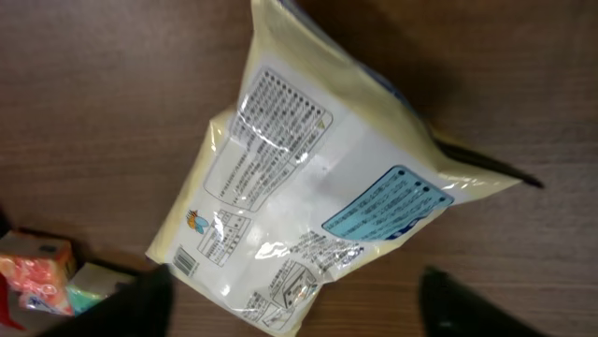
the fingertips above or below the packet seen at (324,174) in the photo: below
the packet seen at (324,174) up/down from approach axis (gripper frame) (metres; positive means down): -0.013
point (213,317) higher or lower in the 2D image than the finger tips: lower
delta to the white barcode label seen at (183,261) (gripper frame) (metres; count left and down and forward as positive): (+0.069, +0.058, +0.072)
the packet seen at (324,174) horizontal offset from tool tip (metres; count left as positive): -0.012
